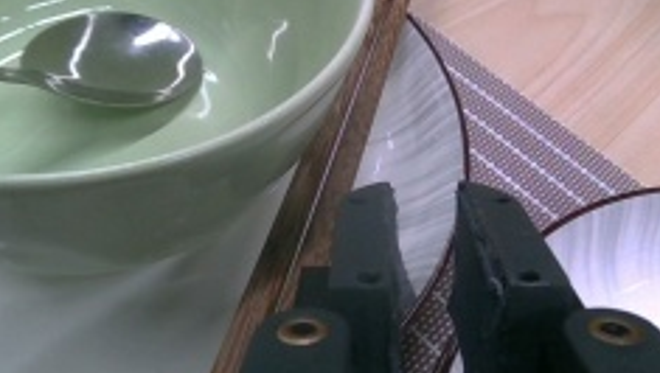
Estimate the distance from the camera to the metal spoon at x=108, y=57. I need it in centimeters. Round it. 17 cm
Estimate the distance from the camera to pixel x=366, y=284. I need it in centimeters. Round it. 8 cm
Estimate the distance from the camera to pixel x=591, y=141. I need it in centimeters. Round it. 21 cm
